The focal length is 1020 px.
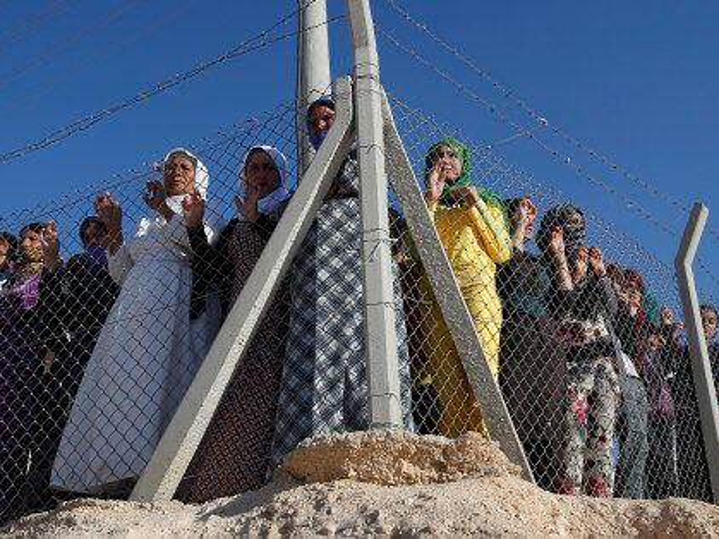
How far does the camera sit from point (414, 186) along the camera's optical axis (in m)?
3.14

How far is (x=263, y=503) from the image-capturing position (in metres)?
2.31

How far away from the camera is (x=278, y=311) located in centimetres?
345

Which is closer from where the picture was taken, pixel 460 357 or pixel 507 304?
pixel 460 357

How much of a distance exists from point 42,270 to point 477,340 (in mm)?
2238

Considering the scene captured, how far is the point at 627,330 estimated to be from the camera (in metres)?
4.42

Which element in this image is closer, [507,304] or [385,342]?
[385,342]

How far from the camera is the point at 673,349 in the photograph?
456cm

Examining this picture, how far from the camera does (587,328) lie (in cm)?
420

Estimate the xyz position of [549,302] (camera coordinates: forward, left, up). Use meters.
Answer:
(4.05, -0.75, -0.13)

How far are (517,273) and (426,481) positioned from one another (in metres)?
1.71

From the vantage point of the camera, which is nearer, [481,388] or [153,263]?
[481,388]

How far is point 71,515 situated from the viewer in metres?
2.46

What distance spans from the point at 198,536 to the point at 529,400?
69.2 inches

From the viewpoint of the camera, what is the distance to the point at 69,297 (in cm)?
412

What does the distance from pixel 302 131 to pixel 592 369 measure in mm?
1511

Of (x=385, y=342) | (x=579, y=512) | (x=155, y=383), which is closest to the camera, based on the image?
(x=579, y=512)

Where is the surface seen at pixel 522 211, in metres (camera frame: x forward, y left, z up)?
(4.14, -0.66, 0.23)

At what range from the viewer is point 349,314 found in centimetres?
329

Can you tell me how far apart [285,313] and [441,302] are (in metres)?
0.61

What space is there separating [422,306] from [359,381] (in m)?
0.39

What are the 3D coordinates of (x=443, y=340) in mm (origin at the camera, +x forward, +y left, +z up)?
(3348, -275, -233)

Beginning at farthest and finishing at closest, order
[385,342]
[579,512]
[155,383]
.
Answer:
[155,383] > [385,342] > [579,512]
